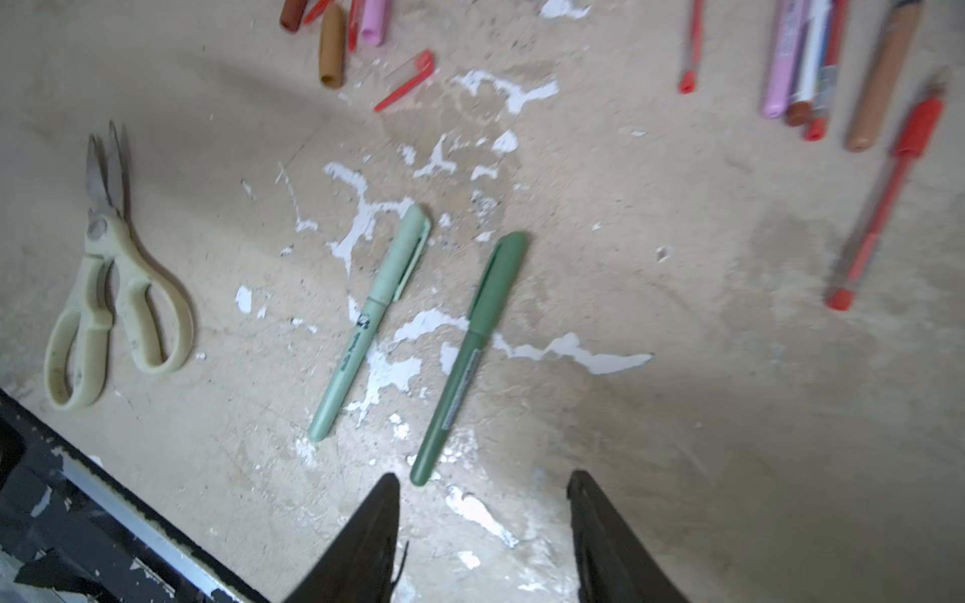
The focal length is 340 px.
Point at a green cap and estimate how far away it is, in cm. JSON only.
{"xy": [510, 245], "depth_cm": 18.7}
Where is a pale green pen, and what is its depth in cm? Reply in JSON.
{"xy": [407, 247], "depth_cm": 19.7}
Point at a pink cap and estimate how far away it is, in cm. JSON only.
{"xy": [370, 30], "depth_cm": 22.5}
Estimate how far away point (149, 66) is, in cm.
26.7
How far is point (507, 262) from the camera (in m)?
0.185
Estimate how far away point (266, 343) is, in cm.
21.0
